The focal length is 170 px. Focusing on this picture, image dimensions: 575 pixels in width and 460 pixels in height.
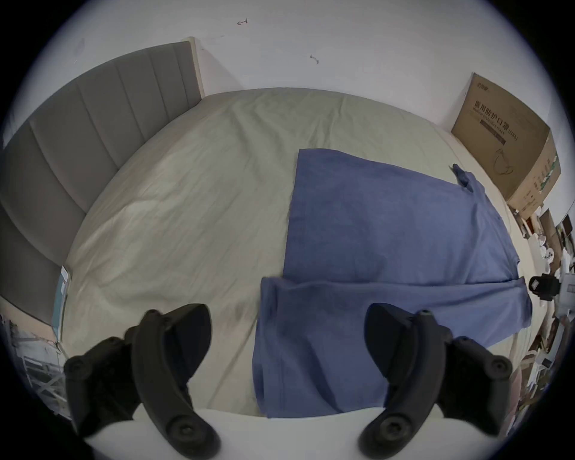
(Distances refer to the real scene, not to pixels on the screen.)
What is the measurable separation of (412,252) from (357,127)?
1.181 ft

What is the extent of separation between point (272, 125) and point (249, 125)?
0.061 m

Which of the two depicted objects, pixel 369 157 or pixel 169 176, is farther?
pixel 369 157

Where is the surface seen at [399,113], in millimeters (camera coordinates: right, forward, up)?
(515, 550, 543)

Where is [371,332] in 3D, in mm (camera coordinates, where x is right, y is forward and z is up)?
(50, 83, -61)

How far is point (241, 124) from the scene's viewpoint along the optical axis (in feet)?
1.221

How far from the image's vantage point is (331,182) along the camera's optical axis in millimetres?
251

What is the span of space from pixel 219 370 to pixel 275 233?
0.535ft

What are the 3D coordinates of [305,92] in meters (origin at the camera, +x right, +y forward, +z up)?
(0.081, 0.593, 0.619)

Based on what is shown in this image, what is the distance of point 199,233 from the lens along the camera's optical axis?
20.0 cm

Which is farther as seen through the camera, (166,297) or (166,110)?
(166,110)

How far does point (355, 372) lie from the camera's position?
0.120 metres

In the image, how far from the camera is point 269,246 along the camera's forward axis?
19.3 cm

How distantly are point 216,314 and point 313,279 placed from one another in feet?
0.350

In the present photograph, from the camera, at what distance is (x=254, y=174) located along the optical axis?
10.20 inches

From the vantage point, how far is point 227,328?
14.2 cm

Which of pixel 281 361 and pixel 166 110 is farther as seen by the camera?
pixel 166 110

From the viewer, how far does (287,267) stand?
7.07 inches

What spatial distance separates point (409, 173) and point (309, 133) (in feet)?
0.769

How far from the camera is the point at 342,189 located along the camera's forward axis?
0.799 ft

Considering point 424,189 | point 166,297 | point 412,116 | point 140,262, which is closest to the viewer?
point 166,297

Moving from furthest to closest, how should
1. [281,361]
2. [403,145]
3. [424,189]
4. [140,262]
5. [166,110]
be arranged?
[166,110]
[403,145]
[424,189]
[140,262]
[281,361]

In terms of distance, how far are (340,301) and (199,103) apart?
3.093ft
